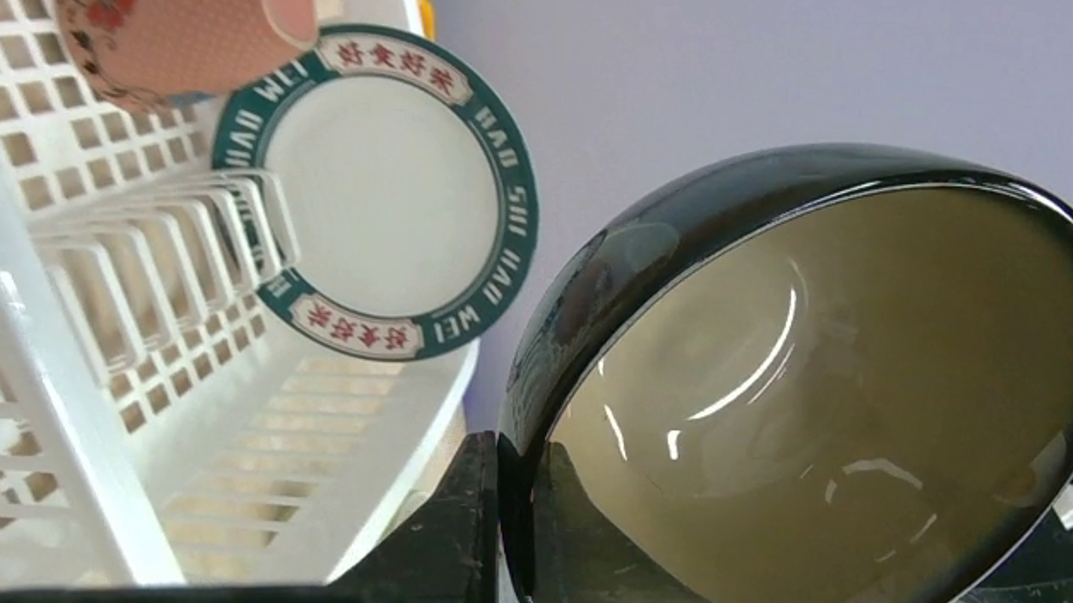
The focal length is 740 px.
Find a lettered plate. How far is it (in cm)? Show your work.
Position in the image: (380, 132)
Endpoints: (324, 31), (438, 352)
Size in the image = sqrt((438 - 324)**2 + (352 - 31)**2) = 341 px
Physical size ~ 19.6 cm
Distance from the camera = focal length * physical size / size in the image = 740 * 19.6 / 341 = 42.5 cm
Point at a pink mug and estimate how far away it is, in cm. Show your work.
Position in the image: (185, 21)
Endpoints: (62, 31), (316, 31)
Size in the image = 316 - 62 = 254 px
Physical size ~ 12.0 cm
Distance from the camera = focal length * physical size / size in the image = 740 * 12.0 / 254 = 35.0 cm
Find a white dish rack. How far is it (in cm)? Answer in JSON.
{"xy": [180, 448], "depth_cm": 41.3}
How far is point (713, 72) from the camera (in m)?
0.772
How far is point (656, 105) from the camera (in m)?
0.794
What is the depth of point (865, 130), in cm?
73.8
